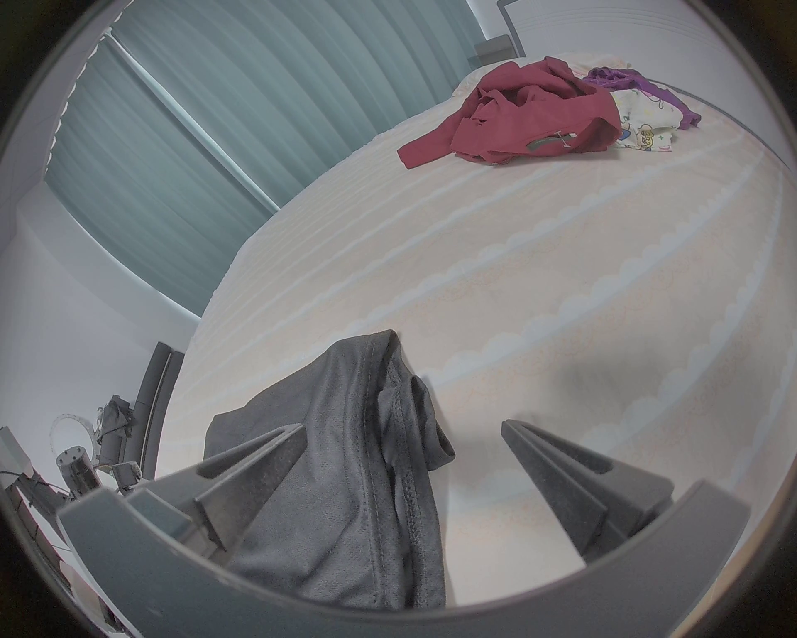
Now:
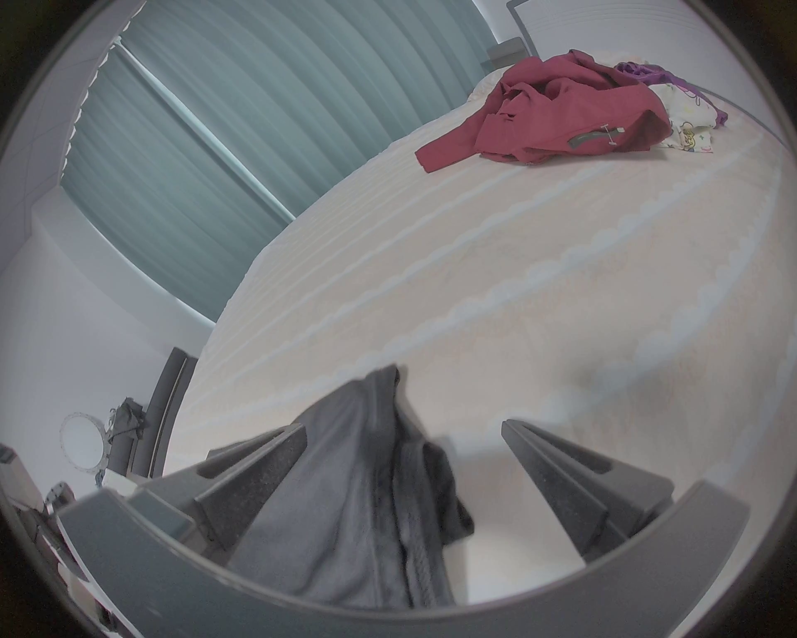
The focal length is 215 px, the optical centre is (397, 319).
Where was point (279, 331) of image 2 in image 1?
[273, 313]
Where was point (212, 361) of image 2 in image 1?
[202, 350]
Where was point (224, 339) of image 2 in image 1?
[214, 327]
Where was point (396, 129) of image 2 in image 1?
[382, 123]
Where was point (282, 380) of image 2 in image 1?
[278, 353]
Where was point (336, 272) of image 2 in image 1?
[325, 259]
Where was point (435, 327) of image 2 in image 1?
[407, 297]
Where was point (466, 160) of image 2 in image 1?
[442, 158]
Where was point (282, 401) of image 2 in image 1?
[280, 369]
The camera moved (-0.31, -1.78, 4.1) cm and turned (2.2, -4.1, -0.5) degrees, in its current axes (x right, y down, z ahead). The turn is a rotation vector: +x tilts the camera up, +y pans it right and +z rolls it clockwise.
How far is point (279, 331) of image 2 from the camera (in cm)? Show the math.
Match in image 1: (273, 313)
Lens distortion: too large to triangulate
Depth by eye ≈ 30.3 cm
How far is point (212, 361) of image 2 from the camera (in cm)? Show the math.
Match in image 1: (202, 350)
Lens distortion: too large to triangulate
Depth by eye ≈ 50.2 cm
